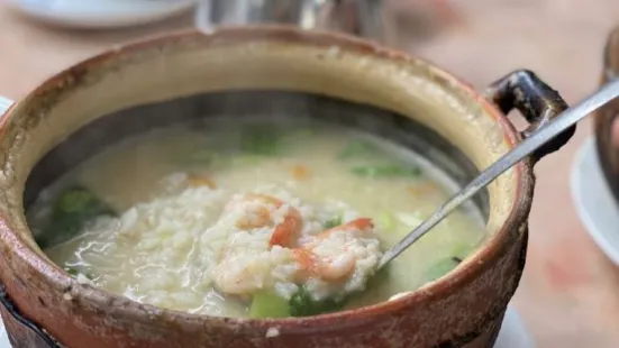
What is the distance between the camera and the chopped green vegetable located at (72, 214)?
a) 96.1 cm
b) 18.8 cm
c) 55.8 cm
d) 32.4 cm
c

Is the spot at pixel (197, 180) or the shrimp located at (333, 261) the nearer one?
a) the spot at pixel (197, 180)
b) the shrimp located at (333, 261)
b

Does the pot handle located at (530, 106) fall at a range of less than 36 cm from the camera?
a) Yes
b) No
b

